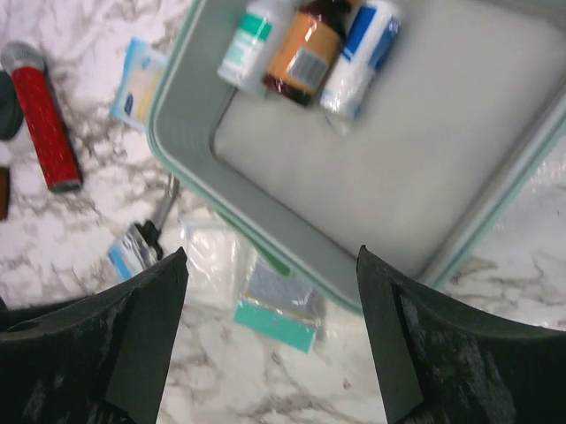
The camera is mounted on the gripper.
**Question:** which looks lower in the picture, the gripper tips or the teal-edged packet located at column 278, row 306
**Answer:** the teal-edged packet located at column 278, row 306

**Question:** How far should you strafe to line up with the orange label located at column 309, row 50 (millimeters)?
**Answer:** right 26

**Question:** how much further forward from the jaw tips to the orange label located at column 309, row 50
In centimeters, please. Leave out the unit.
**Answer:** 18

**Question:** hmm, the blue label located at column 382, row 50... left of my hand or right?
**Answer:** right

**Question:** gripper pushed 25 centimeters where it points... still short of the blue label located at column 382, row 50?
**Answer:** no

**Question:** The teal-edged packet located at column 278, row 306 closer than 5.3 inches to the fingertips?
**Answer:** no

